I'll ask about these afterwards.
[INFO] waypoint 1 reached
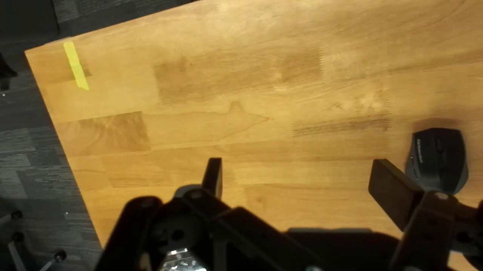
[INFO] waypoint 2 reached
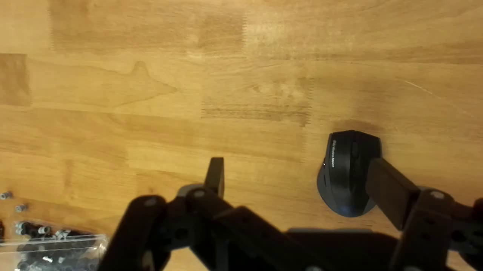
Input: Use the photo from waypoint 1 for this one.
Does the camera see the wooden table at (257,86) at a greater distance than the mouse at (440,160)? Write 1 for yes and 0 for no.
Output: 1
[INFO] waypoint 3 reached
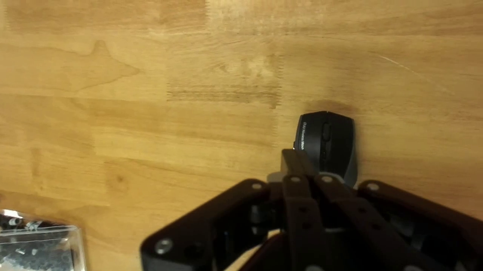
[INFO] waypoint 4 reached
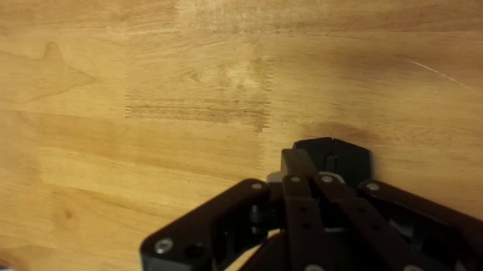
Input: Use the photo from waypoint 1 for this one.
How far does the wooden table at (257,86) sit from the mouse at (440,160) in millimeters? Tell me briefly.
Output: Close to 261mm.
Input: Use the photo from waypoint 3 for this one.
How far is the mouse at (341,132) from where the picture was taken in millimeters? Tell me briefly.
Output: About 274mm.
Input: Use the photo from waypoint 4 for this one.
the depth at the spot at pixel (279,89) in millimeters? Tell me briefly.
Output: 215mm or so.
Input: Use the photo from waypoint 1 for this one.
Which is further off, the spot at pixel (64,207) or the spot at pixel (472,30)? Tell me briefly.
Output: I think the spot at pixel (64,207).
